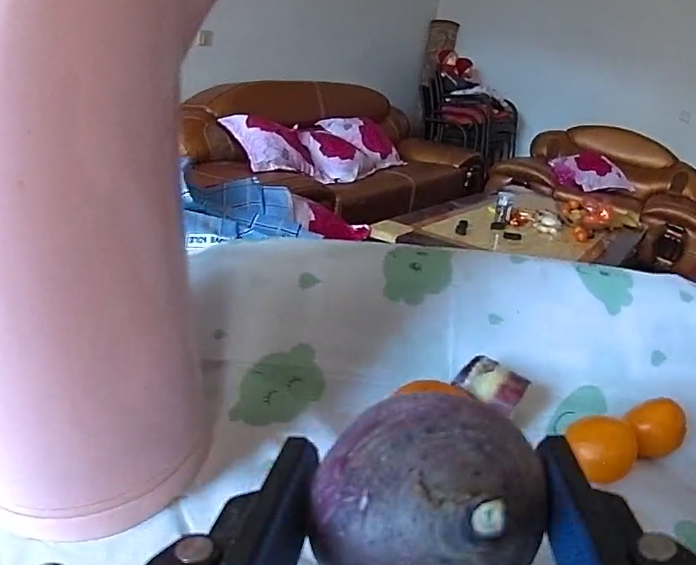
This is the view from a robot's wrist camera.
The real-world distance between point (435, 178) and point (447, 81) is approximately 4.9 ft.
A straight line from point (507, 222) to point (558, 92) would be 8.8 ft long.
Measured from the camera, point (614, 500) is 0.3 ft away.
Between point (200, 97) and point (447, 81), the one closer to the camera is point (200, 97).
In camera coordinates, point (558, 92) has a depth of 12.8 ft.
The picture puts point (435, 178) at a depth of 9.7 ft.
